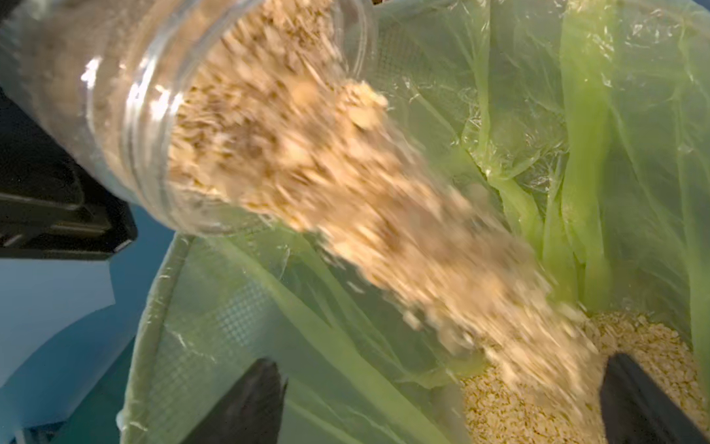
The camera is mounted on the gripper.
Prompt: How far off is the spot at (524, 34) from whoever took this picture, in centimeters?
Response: 21.0 cm

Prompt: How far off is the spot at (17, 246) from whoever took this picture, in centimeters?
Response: 13.0 cm

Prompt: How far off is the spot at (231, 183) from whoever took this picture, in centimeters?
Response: 11.1 cm

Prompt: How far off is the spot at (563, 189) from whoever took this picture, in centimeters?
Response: 27.4 cm

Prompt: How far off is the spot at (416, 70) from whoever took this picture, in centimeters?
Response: 24.3 cm

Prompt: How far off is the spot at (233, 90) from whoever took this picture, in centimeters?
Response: 10.3 cm

